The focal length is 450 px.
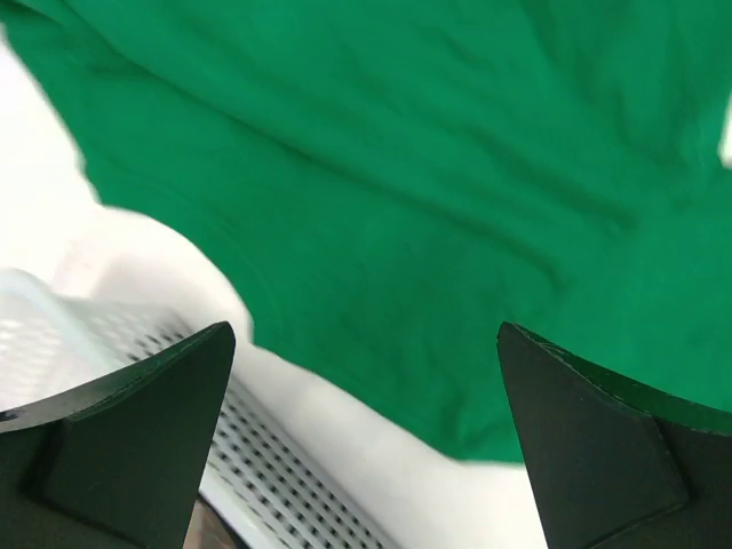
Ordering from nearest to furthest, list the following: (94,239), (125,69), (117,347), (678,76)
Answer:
(678,76), (117,347), (125,69), (94,239)

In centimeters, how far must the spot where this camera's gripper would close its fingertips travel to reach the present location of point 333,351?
13.9

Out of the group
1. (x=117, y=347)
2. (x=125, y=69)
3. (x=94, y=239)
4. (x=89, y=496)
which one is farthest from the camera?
(x=94, y=239)

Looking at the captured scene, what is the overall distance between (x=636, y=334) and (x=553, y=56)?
14.5 centimetres

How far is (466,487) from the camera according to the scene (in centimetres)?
27.2

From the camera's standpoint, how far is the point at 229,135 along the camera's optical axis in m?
0.279

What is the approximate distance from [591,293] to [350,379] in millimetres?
148

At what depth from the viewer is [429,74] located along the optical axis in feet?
0.769

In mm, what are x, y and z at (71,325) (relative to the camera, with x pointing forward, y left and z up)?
(216, 145, -21)

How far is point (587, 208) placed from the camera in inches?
8.81

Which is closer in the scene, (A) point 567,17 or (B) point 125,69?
(A) point 567,17

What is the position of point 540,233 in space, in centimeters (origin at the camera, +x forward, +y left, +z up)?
(23.2, -8.9, 2.5)

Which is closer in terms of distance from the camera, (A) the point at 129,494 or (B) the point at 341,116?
(A) the point at 129,494

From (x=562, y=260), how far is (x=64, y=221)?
14.01 inches

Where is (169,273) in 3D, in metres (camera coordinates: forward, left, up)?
(0.318, 0.142, 0.006)

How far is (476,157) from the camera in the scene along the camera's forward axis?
0.771 feet

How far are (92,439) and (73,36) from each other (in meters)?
0.314

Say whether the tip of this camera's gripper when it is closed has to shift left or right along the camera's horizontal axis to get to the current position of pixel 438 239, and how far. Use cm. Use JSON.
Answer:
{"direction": "right", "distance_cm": 4.0}

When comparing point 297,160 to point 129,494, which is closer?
point 129,494

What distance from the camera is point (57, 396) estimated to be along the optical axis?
0.288 feet

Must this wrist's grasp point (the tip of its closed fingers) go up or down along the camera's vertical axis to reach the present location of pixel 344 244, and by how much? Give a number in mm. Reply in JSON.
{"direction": "up", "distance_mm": 39}

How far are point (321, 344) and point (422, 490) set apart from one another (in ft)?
0.366

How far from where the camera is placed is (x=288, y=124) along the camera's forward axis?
0.848ft

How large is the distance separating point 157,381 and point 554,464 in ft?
0.305

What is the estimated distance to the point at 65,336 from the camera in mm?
215

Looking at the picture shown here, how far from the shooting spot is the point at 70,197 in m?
0.337

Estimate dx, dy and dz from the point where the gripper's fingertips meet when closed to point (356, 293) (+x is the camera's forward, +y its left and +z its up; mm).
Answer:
(122, 6, 10)
